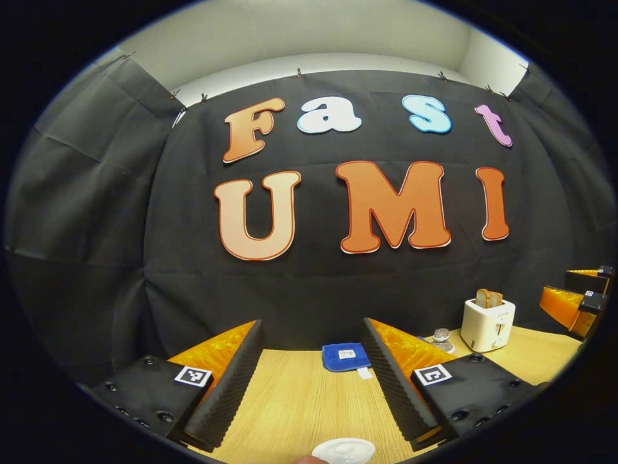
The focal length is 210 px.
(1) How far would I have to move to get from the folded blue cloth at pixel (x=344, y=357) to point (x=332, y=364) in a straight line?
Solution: 47 mm
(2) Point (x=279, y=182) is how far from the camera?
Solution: 664 mm
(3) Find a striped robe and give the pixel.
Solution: This photo doesn't show any striped robe.
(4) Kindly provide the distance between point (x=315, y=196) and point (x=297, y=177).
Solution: 98 mm
